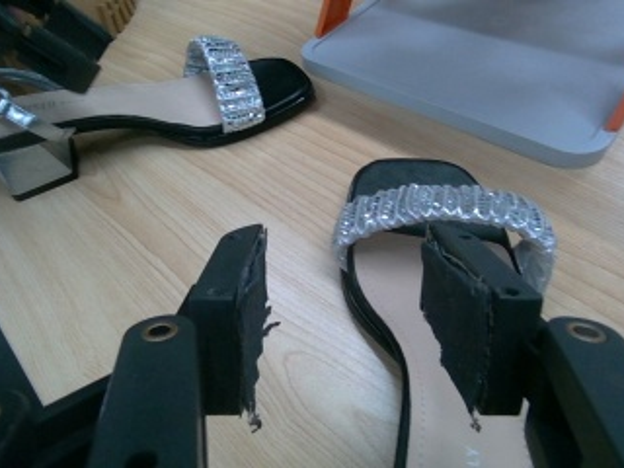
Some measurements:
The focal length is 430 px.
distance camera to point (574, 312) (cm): 20
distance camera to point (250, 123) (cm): 30
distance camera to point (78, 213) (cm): 29
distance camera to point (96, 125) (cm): 29
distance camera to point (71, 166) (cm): 31
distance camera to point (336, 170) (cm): 28
